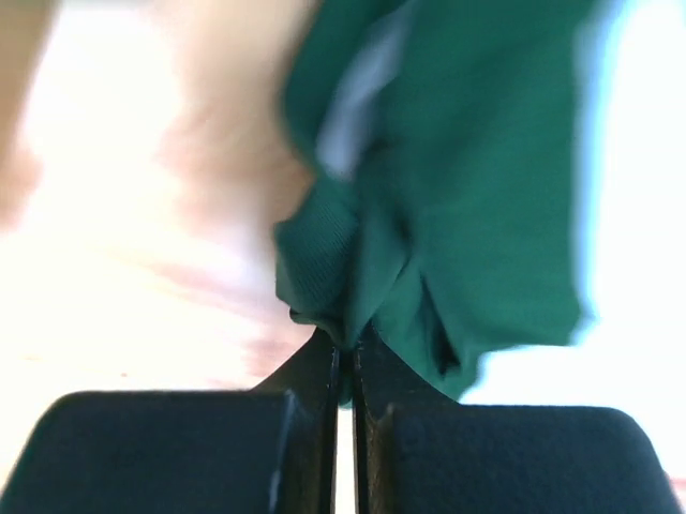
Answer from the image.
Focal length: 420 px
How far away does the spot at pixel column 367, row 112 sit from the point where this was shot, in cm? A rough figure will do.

16

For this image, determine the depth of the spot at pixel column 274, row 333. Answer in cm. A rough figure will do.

21

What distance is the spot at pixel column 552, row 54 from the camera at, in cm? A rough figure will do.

16

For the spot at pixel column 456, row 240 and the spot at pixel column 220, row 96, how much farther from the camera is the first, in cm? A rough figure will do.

4

